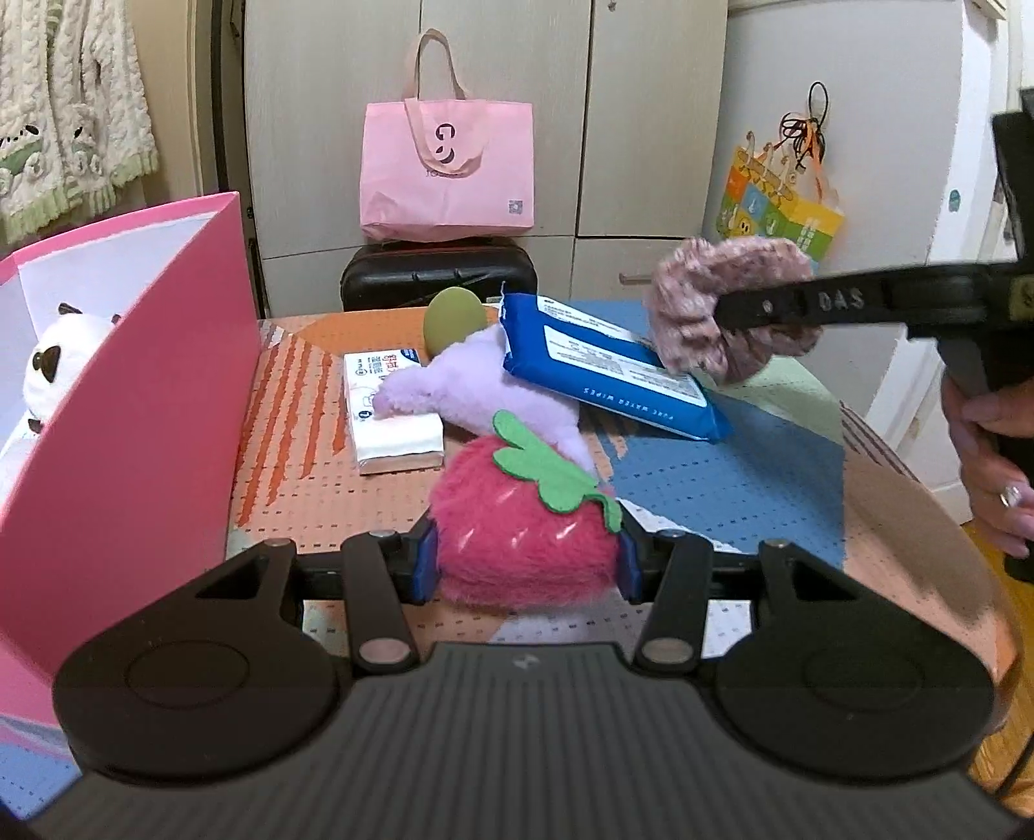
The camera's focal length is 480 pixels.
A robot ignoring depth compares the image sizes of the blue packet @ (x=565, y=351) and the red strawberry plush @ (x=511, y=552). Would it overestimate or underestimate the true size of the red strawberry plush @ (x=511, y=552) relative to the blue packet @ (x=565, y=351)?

overestimate

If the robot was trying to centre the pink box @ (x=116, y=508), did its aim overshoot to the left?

no

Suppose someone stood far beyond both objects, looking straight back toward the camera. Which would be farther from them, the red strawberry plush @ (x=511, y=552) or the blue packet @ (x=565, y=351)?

the red strawberry plush

